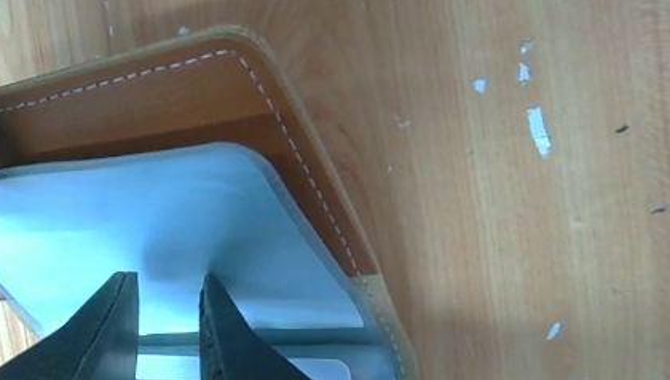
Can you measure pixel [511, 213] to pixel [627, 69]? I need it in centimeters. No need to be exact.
About 3 centimeters apart.

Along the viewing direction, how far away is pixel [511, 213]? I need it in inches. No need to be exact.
5 inches, roughly.

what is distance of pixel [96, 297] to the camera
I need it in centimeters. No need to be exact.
Roughly 12 centimeters.

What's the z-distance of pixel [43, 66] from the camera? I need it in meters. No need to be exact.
About 0.17 meters from the camera.

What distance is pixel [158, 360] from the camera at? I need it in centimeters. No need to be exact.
Somewhere near 16 centimeters.

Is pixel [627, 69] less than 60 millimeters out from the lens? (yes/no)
No

